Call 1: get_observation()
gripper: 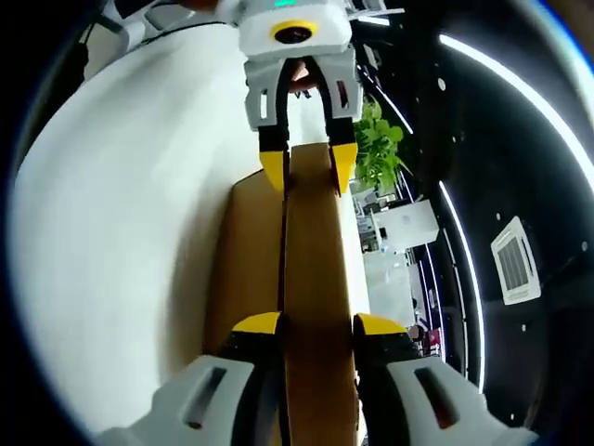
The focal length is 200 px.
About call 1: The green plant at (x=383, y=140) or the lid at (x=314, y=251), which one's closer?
It looks like the lid is nearer.
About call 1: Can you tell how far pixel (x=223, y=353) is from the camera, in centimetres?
About 6.2 centimeters.
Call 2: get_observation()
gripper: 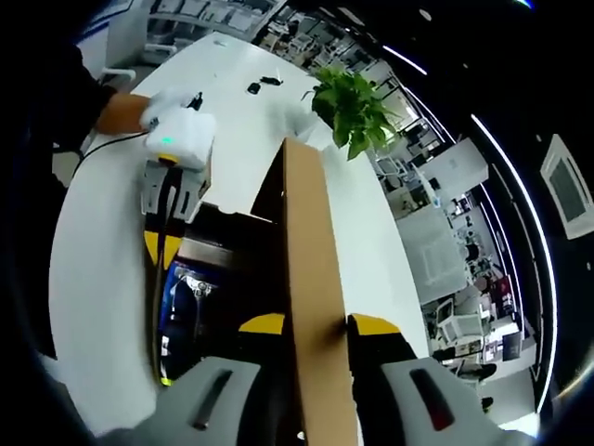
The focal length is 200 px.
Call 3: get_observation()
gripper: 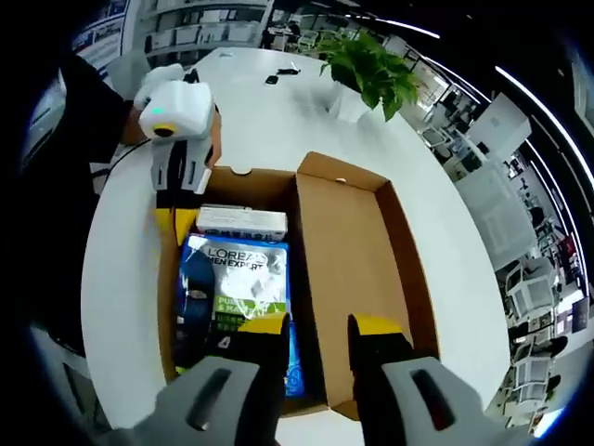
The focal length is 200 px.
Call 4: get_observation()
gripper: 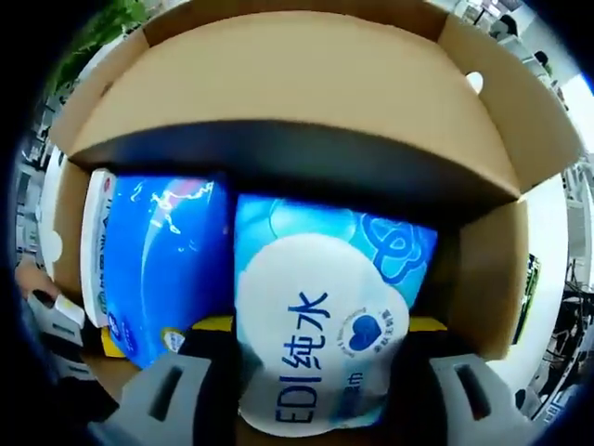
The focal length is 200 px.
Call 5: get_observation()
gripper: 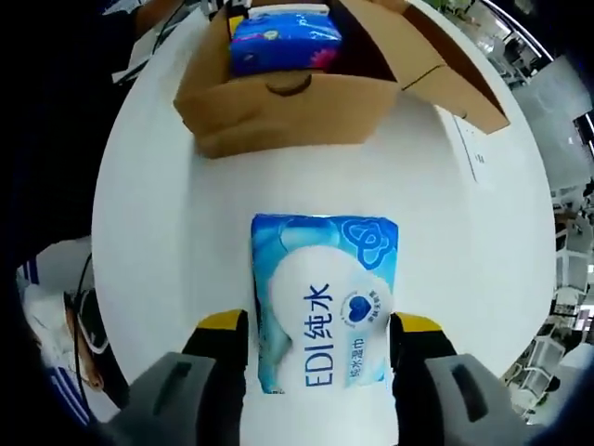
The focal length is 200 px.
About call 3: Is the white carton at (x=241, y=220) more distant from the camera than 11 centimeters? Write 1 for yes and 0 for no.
1
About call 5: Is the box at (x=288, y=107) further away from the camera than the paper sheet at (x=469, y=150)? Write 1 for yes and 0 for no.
0
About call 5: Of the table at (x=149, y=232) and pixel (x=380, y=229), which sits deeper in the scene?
The table at (x=149, y=232) is further away.
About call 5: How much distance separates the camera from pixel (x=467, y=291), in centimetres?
I'd estimate 18.6 centimeters.
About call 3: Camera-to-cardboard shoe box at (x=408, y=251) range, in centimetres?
Looks like 26.3 centimeters.
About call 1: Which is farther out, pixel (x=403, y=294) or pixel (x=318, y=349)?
My answer is pixel (x=403, y=294).
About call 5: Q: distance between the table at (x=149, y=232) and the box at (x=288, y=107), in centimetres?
Somewhere around 18.9 centimeters.
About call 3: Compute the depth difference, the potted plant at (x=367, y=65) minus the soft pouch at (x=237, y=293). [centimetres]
The potted plant at (x=367, y=65) is 21.2 centimeters farther back.
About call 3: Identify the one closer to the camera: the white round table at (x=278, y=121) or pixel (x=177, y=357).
It's pixel (x=177, y=357).
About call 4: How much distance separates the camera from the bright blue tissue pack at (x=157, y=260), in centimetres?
Looks like 7.0 centimeters.
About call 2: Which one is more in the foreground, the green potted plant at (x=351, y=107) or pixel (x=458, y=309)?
Pretty sure it's the green potted plant at (x=351, y=107).
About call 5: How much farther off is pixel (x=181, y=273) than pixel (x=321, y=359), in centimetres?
Just about 6.2 centimeters.
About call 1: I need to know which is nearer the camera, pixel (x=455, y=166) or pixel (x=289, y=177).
Closer: pixel (x=289, y=177)
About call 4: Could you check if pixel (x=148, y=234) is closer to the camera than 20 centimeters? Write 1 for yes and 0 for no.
1
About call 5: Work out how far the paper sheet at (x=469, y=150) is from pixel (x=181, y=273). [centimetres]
I get 41.0 centimeters.
